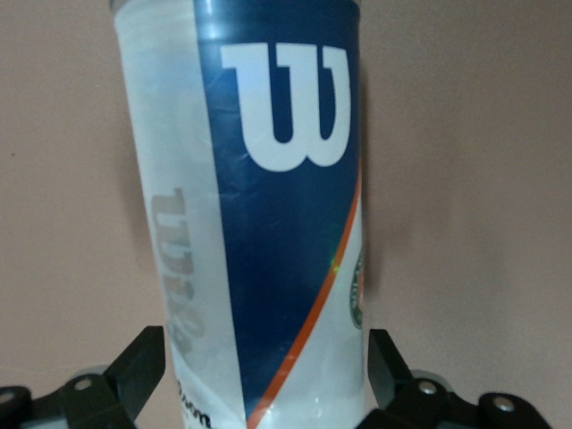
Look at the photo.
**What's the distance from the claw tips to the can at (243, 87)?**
Approximately 123 millimetres.

